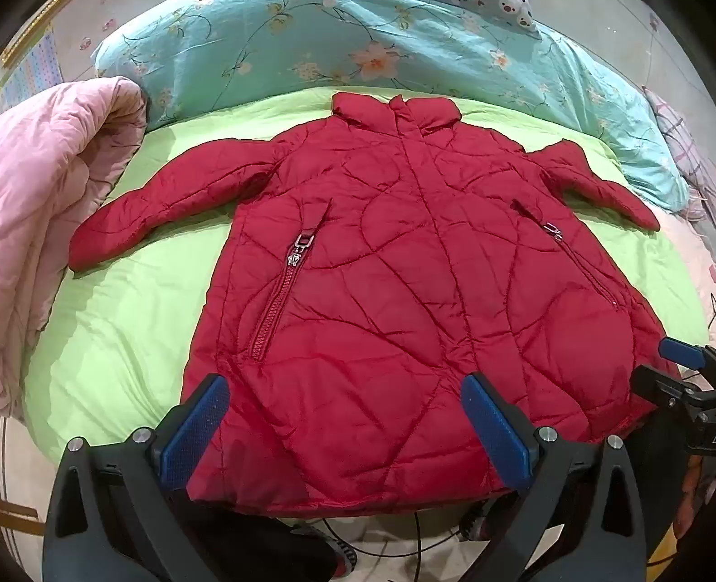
range the spot at pixel (418, 394) to the spot at pixel (253, 246) (centimetres)	21.1
the spot at pixel (253, 246) distance from viewpoint (centimetres)	27.4
sensor-to-spot at pixel (177, 158) distance (centimetres)	33.9
the spot at pixel (354, 92) distance to camera (centimetres)	49.5
depth to the spot at pixel (418, 394) (centimetres)	20.1
